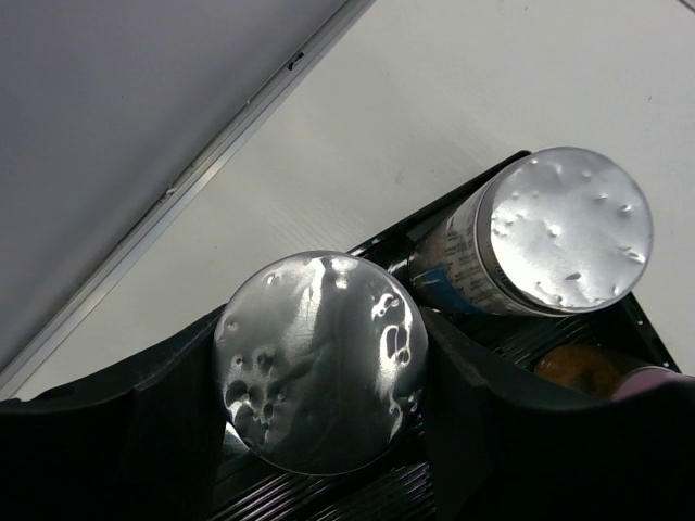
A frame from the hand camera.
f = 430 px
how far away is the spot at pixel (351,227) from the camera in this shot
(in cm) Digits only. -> 29.3
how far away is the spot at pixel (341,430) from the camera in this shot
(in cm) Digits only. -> 10.3
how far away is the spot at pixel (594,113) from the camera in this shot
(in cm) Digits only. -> 30.7
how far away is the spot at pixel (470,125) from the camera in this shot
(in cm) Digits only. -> 30.4
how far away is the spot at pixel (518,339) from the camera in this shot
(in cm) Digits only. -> 27.4
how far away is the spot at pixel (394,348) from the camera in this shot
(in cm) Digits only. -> 10.5
